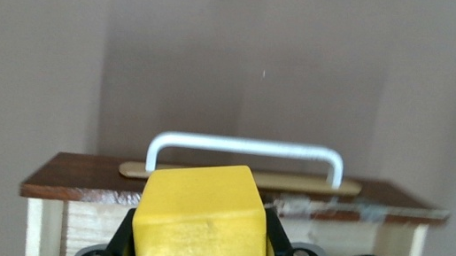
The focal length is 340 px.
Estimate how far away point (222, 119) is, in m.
0.42
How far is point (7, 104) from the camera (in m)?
0.38
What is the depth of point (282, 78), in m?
0.42
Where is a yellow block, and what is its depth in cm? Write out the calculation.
Location: (199, 239)
Opposite edges: (133, 244), (266, 236)
Apparent span = √((266 - 133)² + (244 - 236)²) = 133 px
Actual span ≈ 5.0 cm
Depth = focal length · actual span / apparent span = 340 · 5.0 / 133 = 12.8 cm
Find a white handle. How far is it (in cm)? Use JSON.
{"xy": [245, 148], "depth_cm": 27.6}
